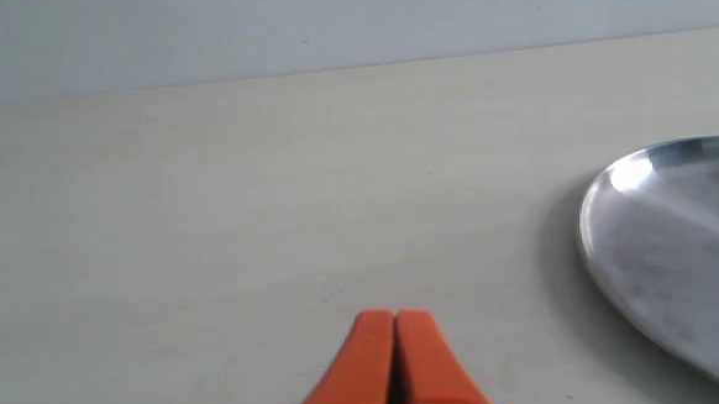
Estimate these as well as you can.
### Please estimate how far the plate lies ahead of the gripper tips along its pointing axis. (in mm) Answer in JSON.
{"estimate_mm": 251}

